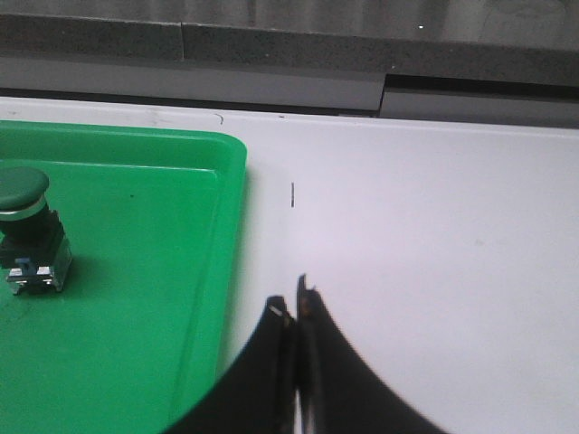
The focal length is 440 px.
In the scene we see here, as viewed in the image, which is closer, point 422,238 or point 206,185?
point 422,238

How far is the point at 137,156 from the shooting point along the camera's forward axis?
400mm

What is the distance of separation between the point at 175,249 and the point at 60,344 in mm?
95

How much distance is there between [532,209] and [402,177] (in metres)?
0.11

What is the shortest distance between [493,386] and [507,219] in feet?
0.56

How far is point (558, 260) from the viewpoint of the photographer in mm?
340

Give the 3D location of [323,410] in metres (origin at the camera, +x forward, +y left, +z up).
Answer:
(0.066, -0.005, -0.030)

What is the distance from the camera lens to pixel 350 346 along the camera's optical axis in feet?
0.28

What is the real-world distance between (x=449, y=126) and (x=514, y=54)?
9.5 cm

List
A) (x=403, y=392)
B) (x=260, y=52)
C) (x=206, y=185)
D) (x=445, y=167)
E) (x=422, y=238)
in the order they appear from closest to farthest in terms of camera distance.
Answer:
(x=403, y=392)
(x=422, y=238)
(x=206, y=185)
(x=445, y=167)
(x=260, y=52)

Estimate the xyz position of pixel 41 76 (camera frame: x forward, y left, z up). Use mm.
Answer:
(504, 275, 146)

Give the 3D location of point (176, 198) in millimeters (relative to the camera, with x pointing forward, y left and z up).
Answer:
(368, 91, 7)

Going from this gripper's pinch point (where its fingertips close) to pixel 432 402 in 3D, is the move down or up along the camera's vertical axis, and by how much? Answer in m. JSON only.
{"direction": "down", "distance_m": 0.074}

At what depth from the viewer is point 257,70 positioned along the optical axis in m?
0.49

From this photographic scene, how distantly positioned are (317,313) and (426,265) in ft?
0.81

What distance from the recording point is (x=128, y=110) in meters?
0.50

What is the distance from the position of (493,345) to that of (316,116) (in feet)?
1.05

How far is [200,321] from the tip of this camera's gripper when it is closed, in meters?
0.14

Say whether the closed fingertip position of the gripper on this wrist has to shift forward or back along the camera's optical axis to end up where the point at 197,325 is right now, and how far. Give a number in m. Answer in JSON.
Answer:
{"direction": "forward", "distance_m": 0.122}

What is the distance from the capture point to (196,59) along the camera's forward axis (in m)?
0.48

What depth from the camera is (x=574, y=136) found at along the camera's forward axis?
513mm

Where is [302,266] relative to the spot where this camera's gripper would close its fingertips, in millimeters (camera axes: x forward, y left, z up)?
(203, -9, -11)

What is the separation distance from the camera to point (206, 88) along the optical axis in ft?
1.67

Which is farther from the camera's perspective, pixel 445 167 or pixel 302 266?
pixel 445 167

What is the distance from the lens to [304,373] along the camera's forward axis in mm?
89

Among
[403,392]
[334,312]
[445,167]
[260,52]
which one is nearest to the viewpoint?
[403,392]

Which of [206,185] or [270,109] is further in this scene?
[270,109]
